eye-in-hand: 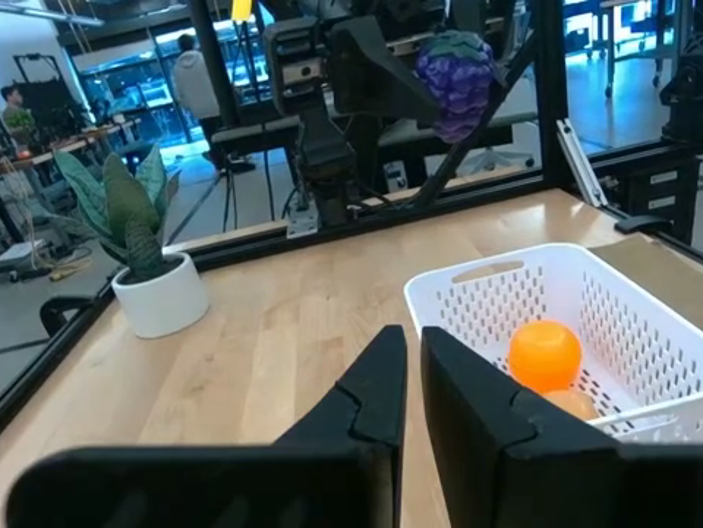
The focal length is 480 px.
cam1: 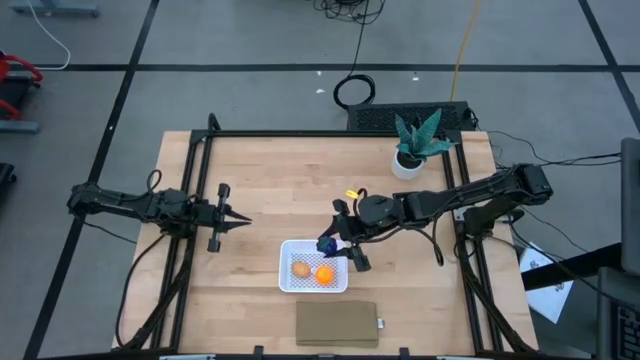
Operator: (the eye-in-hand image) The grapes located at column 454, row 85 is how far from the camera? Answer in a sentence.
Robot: The camera is separated from the grapes located at column 454, row 85 by 26 cm.
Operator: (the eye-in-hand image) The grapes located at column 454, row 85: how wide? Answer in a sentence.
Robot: The grapes located at column 454, row 85 has a width of 4 cm.
